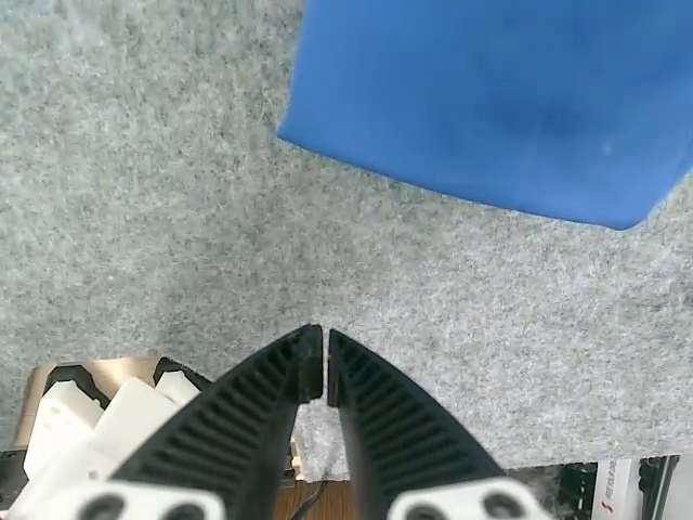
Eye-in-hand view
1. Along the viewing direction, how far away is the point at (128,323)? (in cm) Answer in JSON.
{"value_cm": 23.7}
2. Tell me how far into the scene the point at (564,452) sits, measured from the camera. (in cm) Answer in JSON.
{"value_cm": 27.9}
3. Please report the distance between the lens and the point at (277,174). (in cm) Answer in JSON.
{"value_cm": 21.4}
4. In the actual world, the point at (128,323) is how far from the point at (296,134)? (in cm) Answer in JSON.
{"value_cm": 13.1}
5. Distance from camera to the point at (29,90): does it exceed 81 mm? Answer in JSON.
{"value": true}
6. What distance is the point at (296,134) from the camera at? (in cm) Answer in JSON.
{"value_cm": 17.9}
